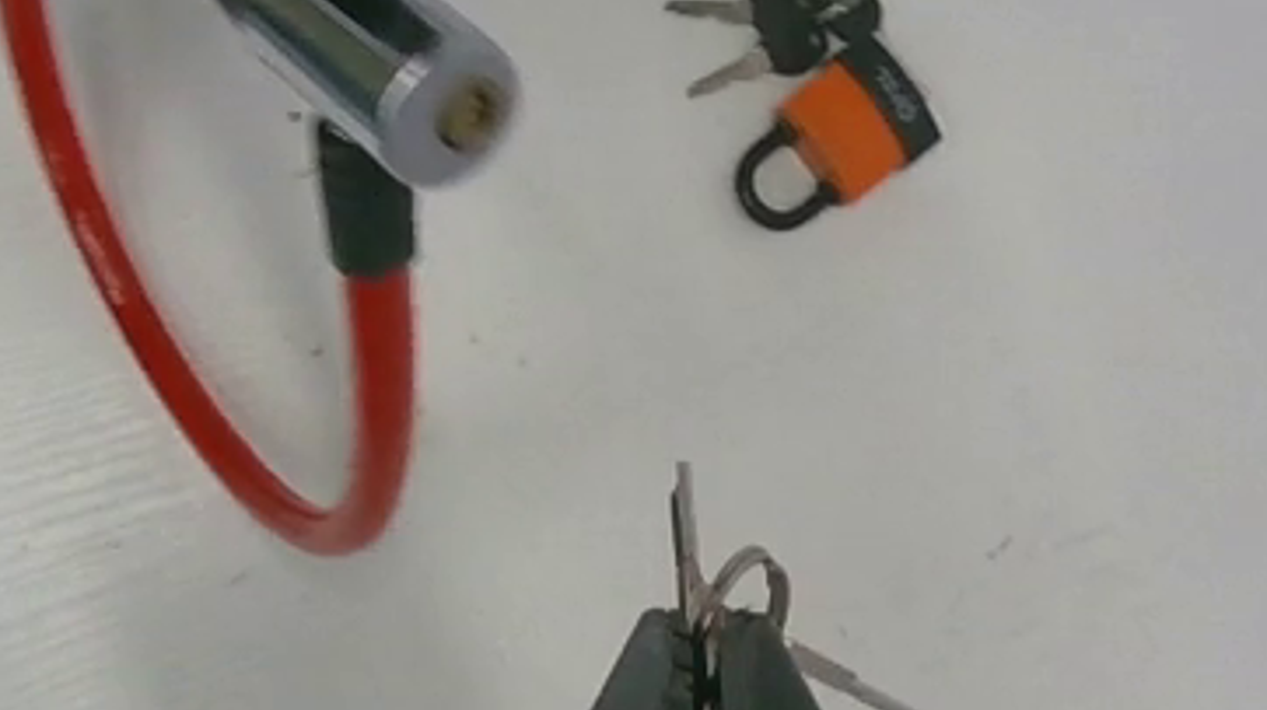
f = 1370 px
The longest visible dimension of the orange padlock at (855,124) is 7.0 centimetres.
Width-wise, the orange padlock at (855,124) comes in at 4.2 centimetres.
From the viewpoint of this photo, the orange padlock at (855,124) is 45.8 centimetres away.
